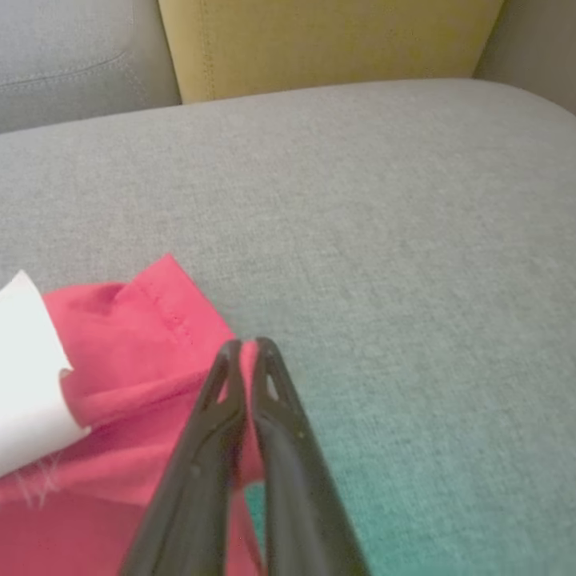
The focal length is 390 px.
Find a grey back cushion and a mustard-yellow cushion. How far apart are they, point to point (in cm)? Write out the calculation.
Grey back cushion: pixel (411, 226), depth ≈ 19.0 cm
Mustard-yellow cushion: pixel (254, 46), depth ≈ 33.4 cm
Gap in the image plane ≈ 20.2 cm
Depth gap = 33.4 - 19.0 = 14.4 cm
Total distance = √(gap in the image plane² + depth gap²) = √(20.2² + 14.4²) = 24.8 cm
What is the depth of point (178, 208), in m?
0.20
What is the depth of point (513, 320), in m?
0.16
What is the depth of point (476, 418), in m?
0.14
